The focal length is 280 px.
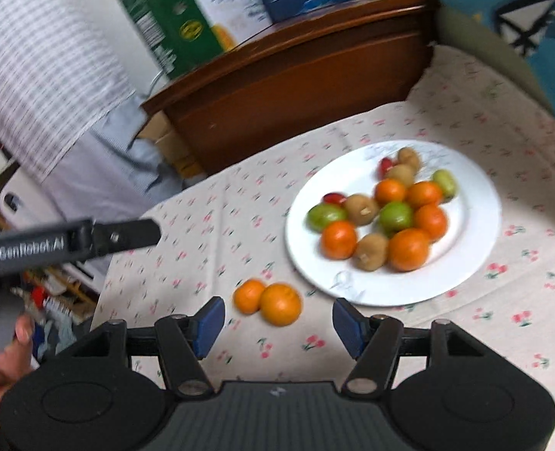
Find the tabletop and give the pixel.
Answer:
[531, 285]

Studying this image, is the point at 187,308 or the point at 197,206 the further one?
the point at 197,206

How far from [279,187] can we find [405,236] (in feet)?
0.638

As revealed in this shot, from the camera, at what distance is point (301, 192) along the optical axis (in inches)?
12.17

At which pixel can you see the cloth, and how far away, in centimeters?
[204,223], 37.5 centimeters

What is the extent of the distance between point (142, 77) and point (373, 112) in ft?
2.378

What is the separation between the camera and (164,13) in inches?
11.96

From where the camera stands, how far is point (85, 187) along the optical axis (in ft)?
1.911

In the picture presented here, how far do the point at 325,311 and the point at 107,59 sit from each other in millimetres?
777

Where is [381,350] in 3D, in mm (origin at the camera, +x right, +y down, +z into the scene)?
(29, 34, 70)

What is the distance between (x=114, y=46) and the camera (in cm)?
63.4

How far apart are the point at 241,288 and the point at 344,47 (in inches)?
13.64

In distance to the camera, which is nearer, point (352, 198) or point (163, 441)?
point (163, 441)

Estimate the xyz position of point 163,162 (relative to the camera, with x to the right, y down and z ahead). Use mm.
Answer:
(-282, -159, 662)

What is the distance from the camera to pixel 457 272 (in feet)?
0.577

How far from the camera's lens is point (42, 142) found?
48.2 cm

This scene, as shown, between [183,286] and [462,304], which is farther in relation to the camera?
[183,286]

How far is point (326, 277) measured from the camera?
22.4cm

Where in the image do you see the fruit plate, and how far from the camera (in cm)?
(473,254), 17.9 cm

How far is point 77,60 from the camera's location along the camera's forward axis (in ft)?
1.546
